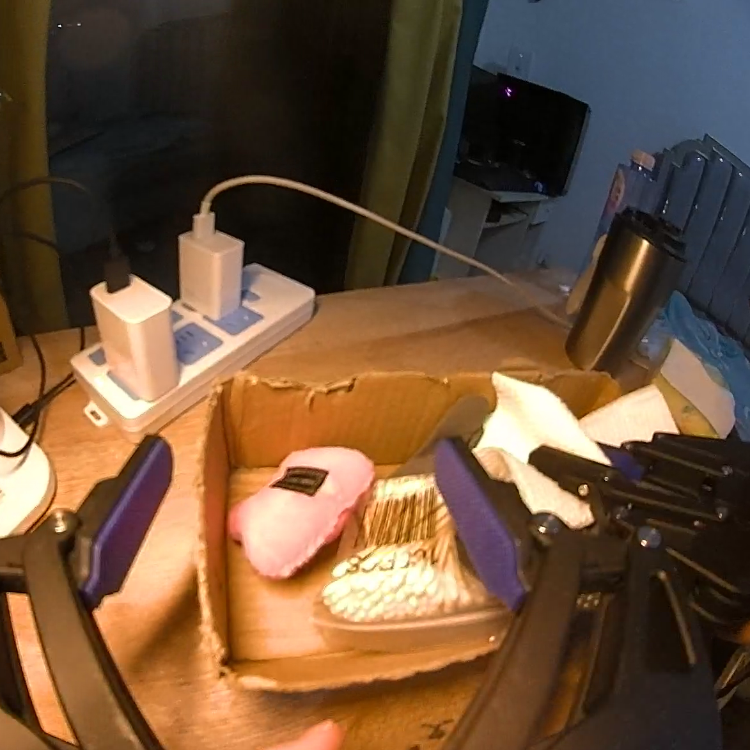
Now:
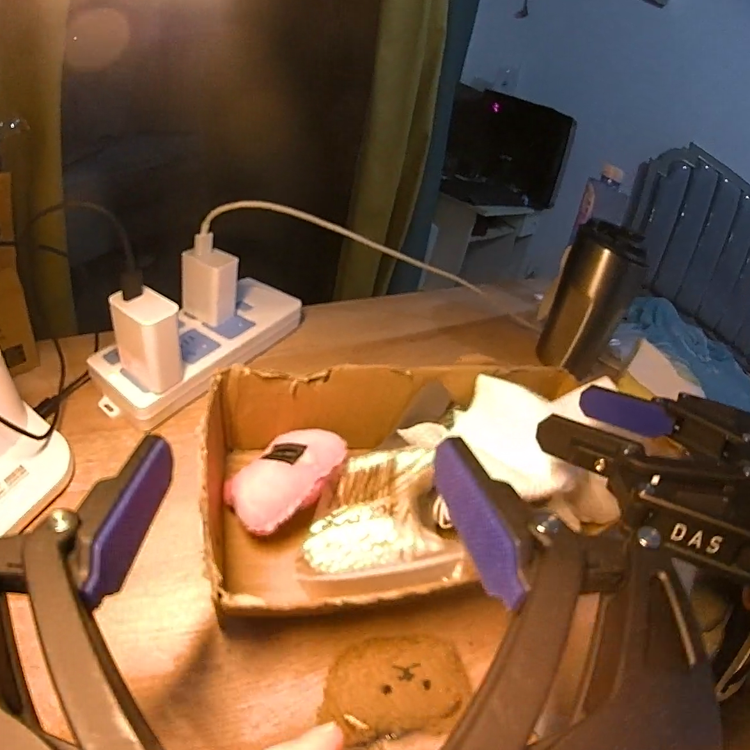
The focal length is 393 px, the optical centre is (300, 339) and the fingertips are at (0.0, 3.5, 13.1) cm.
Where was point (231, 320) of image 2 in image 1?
[235, 312]
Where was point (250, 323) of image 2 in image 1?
[257, 316]
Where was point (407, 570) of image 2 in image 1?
[448, 624]
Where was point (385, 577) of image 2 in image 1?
[420, 631]
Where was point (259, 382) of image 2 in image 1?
[268, 393]
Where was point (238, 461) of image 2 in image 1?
[243, 482]
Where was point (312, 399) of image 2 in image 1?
[331, 411]
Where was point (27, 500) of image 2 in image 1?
[4, 525]
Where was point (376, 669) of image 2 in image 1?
[403, 730]
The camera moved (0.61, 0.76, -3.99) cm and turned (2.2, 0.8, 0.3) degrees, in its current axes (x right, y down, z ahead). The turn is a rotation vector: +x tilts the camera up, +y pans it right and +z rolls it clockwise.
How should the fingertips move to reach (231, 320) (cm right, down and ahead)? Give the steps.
Match in image 1: (235, 312)
Lens distortion: small
Without the rotation = (235, 312) rotated by (-2.2, -0.8, -0.3) degrees = (229, 327)
Disparity in y = 327 - 320 = 7 px, too small to triangulate
Estimated depth ≈ 32.8 cm
Right of the camera ≈ -5.9 cm
Down from the camera ≈ -1.7 cm
From the fingertips = (right, down, depth) - fingertips = (-5.9, -1.7, 32.8) - (0.0, 3.5, 13.1) = (-5.9, -5.2, 19.7) cm
Between the fingers? no
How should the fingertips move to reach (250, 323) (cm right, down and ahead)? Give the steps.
Match in image 1: (257, 316)
Lens distortion: small
Without the rotation = (257, 316) rotated by (-2.2, -0.8, -0.3) degrees = (251, 331)
Disparity in y = 331 - 323 = 8 px, too small to triangulate
Estimated depth ≈ 32.7 cm
Right of the camera = (x - centre x) × depth / focal length = (250 - 300) × 32.7 / 393 = -4.2 cm
Down from the camera = (y - centre y) × depth / focal length = (323 - 339) × 32.7 / 393 = -1.3 cm
From the fingertips = (right, down, depth) - fingertips = (-4.2, -1.3, 32.7) - (0.0, 3.5, 13.1) = (-4.2, -4.8, 19.6) cm
Between the fingers? no
